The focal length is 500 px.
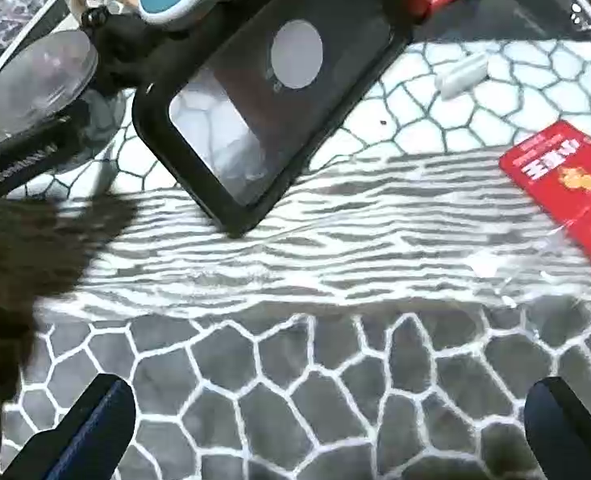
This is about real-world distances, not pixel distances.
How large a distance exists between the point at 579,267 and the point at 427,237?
0.254ft

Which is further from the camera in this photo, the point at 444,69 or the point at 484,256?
the point at 444,69

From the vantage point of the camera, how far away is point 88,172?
30.7 centimetres

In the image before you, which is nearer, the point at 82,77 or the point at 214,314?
the point at 214,314

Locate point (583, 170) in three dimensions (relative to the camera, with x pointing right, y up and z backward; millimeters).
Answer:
(152, 38, -231)

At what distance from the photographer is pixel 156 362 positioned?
23.5 cm

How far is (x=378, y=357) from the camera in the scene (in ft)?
0.71

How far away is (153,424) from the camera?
8.68 inches

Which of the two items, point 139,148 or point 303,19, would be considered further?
point 139,148

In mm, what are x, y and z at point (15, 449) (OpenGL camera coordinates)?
(-156, -114, -226)

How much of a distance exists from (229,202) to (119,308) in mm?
83

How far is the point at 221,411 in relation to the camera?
218mm

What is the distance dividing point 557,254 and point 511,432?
8.9 centimetres

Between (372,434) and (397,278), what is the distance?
2.91 inches

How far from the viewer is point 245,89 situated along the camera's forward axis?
0.23 m

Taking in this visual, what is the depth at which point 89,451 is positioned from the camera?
0.09 metres

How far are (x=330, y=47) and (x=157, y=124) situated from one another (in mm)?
111

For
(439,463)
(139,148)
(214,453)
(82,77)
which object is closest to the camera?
(439,463)

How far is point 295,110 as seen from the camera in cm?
25.7

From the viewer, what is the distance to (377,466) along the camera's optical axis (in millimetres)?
192

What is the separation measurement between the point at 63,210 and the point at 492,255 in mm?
256

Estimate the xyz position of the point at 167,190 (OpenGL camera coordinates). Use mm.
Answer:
(-75, 29, -285)

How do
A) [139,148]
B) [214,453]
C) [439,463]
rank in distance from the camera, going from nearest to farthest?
[439,463] → [214,453] → [139,148]
